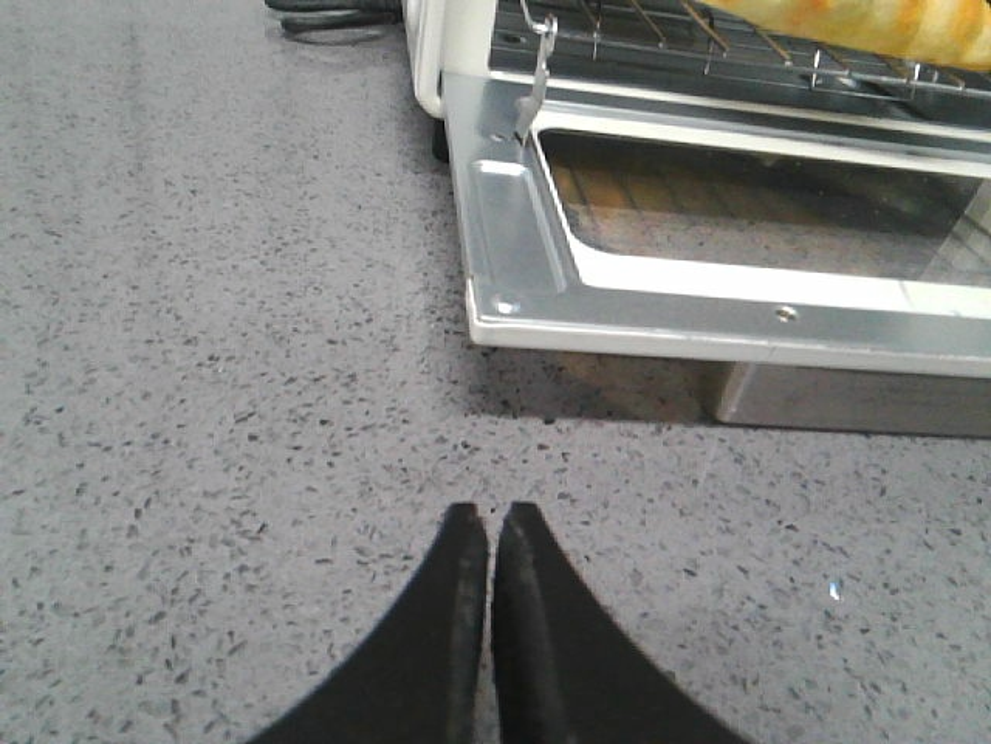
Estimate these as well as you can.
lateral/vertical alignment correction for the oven 10.2 centimeters to the right; 0.6 centimeters up
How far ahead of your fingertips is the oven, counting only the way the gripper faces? 21.2 centimeters
